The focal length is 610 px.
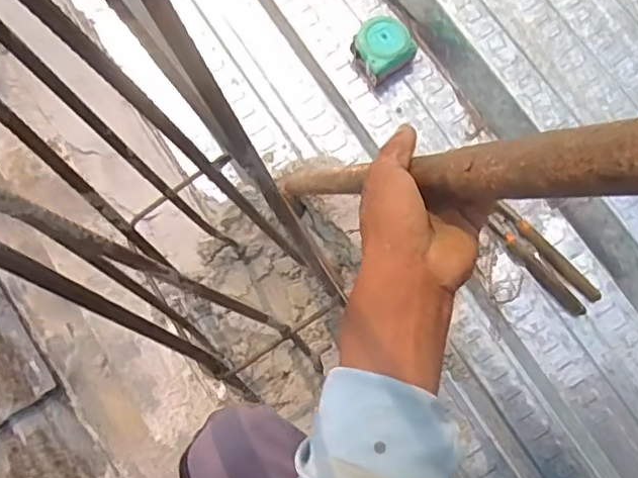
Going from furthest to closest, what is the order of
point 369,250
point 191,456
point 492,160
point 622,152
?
point 191,456 > point 369,250 > point 492,160 > point 622,152

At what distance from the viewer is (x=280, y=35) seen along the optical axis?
2.759ft

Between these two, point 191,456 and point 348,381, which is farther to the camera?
point 191,456

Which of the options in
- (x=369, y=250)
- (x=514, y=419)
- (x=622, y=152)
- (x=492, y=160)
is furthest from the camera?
(x=514, y=419)

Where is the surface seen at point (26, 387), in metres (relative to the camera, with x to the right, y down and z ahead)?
(-0.557, 0.284, 1.198)

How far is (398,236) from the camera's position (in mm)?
368

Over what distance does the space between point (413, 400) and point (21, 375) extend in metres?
1.077

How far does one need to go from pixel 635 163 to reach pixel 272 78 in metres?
0.648

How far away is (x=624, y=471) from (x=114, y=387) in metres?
0.887

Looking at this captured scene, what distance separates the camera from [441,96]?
0.857 m

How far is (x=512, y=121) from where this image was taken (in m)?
0.812

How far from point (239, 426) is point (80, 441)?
80.5 cm

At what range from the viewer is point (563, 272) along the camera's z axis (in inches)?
30.43

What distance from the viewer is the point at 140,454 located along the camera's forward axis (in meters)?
1.158

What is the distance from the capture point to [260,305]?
2.589 feet

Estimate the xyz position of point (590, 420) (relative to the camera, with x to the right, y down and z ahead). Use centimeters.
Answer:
(33.7, 22.5, 73.6)

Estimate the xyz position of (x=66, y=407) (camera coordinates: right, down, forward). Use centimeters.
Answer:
(-48.2, 32.3, 119.4)

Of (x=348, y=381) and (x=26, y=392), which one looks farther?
(x=26, y=392)

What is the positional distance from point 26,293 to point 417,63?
0.852 meters

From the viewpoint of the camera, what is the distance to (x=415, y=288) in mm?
358

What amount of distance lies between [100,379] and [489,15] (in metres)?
0.937

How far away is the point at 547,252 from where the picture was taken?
0.777 metres

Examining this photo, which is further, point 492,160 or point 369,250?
point 369,250
